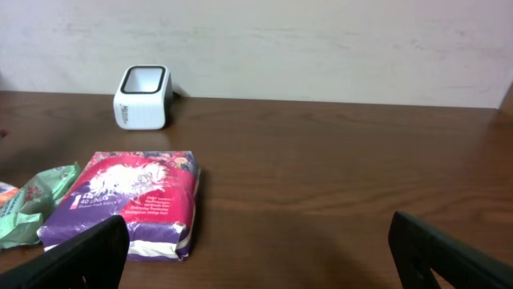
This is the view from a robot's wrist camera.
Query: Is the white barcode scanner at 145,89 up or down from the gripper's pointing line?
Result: Down.
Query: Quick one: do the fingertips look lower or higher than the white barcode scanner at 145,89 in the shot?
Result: Lower.
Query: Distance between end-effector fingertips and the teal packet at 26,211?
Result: 27.3 cm.
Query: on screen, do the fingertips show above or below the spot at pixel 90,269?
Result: Above.
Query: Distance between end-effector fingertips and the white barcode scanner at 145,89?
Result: 44.5 cm.
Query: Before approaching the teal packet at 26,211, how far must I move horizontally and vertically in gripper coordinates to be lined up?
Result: Left: 22.3 cm; down: 9.3 cm.
